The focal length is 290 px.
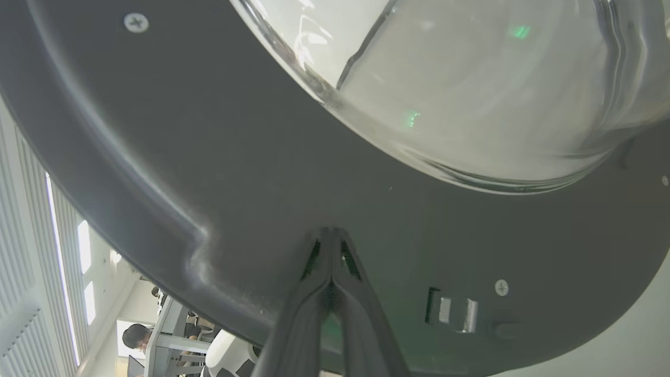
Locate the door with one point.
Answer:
(179,154)

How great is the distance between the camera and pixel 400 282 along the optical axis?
0.10 metres

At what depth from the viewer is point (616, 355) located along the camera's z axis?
0.38 m

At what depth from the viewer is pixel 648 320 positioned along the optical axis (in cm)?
36.4

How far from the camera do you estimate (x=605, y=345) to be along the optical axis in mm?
397

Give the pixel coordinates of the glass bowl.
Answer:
[476,65]

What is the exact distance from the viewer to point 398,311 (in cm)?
10.2

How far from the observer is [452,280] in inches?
4.33

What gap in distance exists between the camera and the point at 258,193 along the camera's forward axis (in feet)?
0.31

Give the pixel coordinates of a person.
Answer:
(135, 334)
